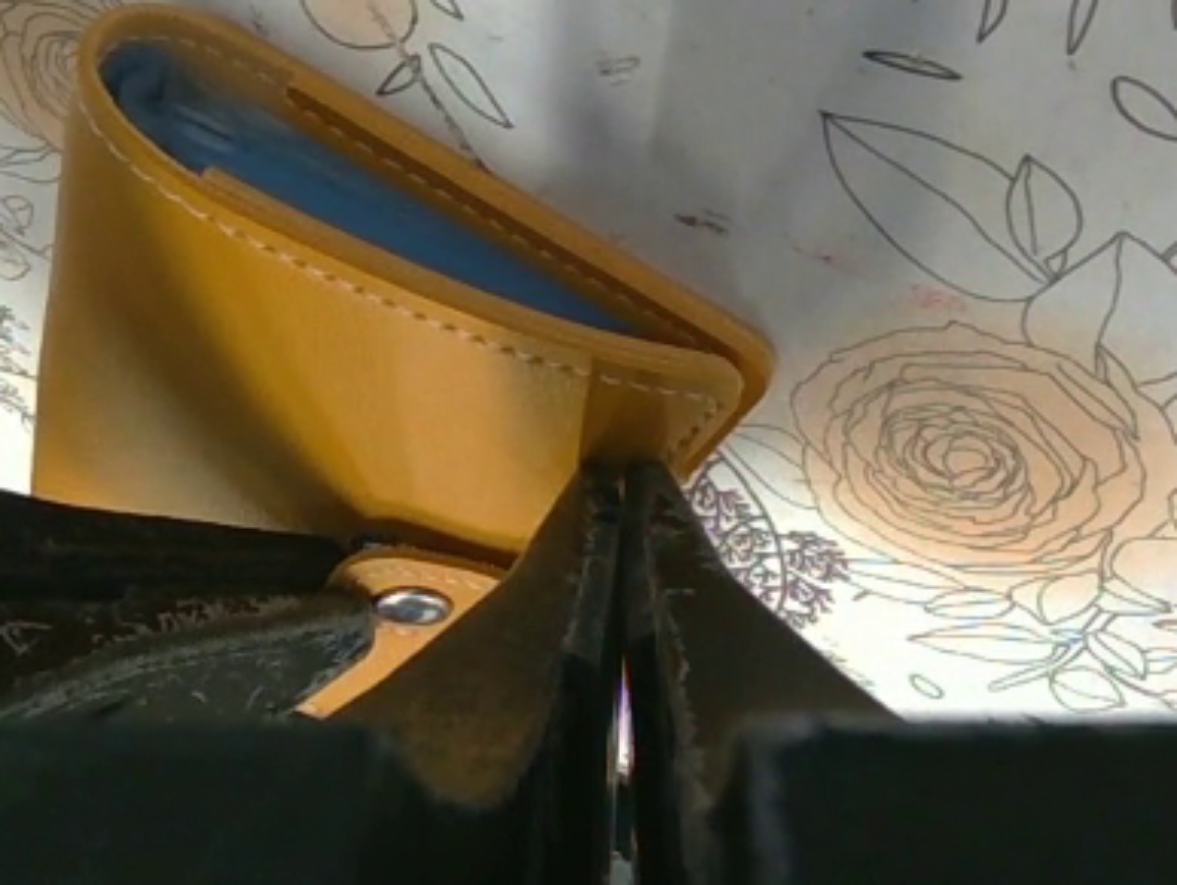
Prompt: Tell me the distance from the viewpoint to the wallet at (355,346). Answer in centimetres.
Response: 13.3 centimetres

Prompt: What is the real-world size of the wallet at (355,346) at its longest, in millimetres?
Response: 75 millimetres

